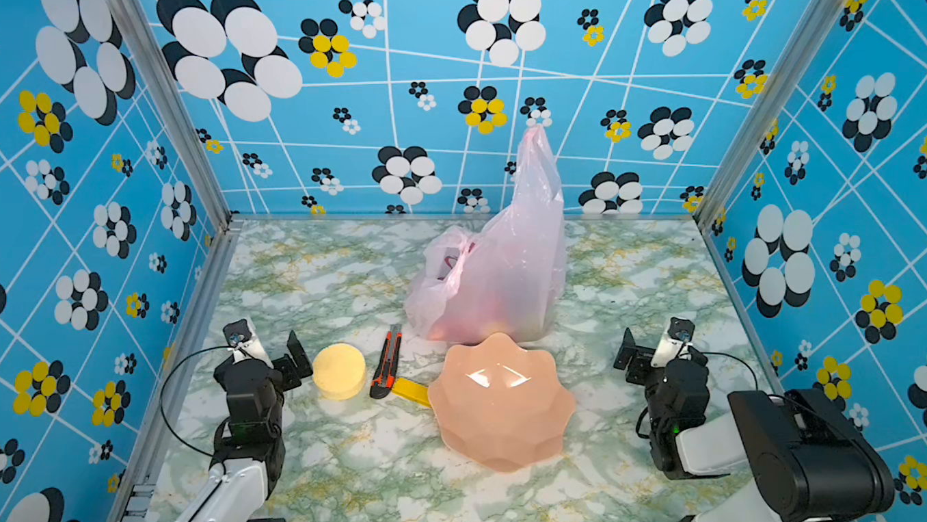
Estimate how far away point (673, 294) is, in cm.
108.4
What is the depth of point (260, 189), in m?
1.216
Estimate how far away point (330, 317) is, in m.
1.057
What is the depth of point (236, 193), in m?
1.223
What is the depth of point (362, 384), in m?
0.944
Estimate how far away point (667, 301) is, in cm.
107.4
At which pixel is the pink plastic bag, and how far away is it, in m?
(500, 278), 0.901 m
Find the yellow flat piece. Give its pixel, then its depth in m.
(407, 389), 0.938 m
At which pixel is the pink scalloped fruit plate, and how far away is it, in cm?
(498, 403), 92.7 cm
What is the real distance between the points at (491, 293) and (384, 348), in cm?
24.6
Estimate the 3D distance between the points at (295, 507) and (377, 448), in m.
0.159
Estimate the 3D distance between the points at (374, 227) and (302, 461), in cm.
55.4
